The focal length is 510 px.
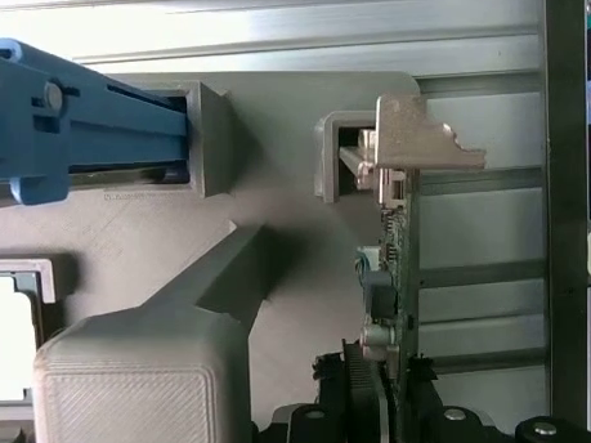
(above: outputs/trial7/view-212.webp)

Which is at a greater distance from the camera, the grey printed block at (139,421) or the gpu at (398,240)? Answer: gpu
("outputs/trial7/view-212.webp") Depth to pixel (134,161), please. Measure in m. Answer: 0.128
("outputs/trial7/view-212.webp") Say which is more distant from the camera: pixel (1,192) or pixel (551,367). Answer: pixel (551,367)
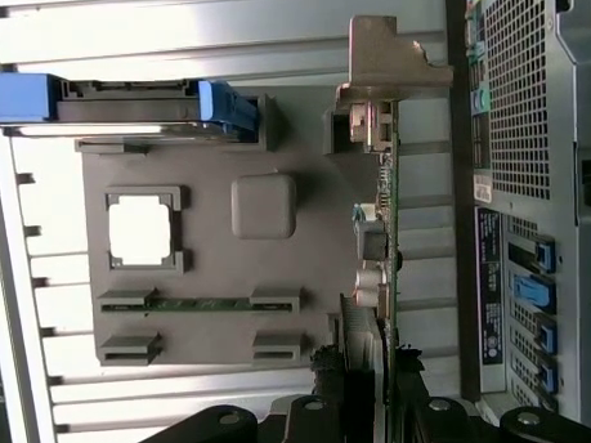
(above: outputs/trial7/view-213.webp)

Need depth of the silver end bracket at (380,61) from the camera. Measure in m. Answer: 0.123
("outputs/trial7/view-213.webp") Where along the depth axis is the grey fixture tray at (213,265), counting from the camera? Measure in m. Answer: 0.386
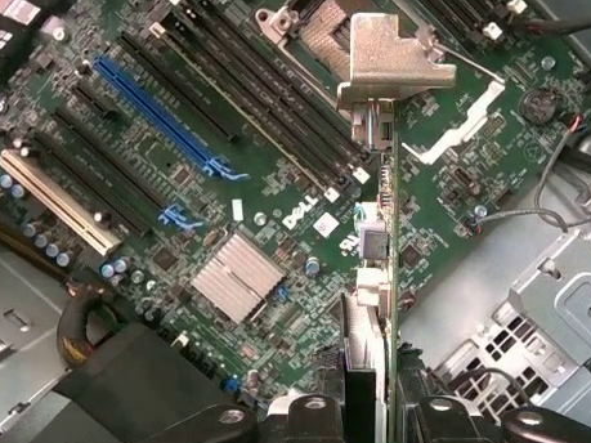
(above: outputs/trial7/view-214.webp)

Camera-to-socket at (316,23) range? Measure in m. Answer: 0.307
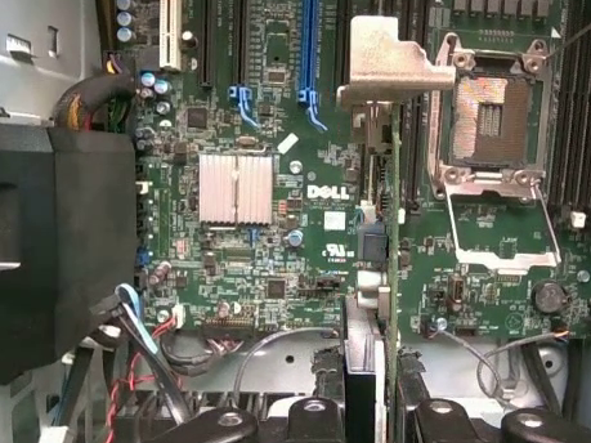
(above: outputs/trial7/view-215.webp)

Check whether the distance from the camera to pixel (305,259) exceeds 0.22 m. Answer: yep
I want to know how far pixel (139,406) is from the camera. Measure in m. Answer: 0.281
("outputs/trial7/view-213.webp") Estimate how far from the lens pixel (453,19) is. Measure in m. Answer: 0.338
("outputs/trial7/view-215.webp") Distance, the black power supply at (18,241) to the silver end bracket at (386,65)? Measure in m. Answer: 0.155
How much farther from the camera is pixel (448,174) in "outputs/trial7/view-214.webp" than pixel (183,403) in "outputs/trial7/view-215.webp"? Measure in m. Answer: 0.082
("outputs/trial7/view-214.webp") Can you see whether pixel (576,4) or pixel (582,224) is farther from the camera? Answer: pixel (582,224)
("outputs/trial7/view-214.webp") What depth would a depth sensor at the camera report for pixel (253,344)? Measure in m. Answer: 0.339
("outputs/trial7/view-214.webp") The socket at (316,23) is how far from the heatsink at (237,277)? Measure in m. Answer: 0.164
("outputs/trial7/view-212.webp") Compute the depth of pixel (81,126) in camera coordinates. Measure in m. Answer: 0.097
